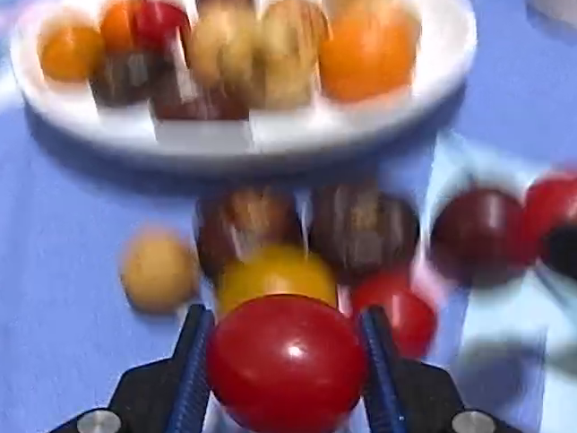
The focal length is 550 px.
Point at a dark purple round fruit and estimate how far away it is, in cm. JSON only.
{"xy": [473, 248], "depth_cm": 18.0}
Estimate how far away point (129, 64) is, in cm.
25.6
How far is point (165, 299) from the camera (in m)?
0.178
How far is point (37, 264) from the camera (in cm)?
20.6
